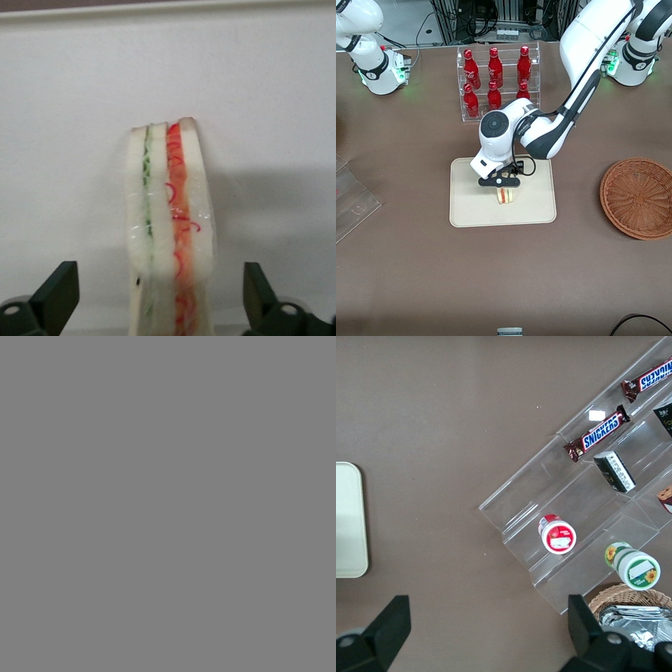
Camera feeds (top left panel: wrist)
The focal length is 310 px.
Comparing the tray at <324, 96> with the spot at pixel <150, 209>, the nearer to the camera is the spot at pixel <150, 209>.
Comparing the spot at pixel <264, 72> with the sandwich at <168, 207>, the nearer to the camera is the sandwich at <168, 207>.
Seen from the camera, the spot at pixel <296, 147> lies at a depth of 22.2 cm.
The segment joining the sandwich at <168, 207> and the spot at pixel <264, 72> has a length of 12.3 cm.
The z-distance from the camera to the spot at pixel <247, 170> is 22.7 cm.
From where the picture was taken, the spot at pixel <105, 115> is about 22.9 cm away.
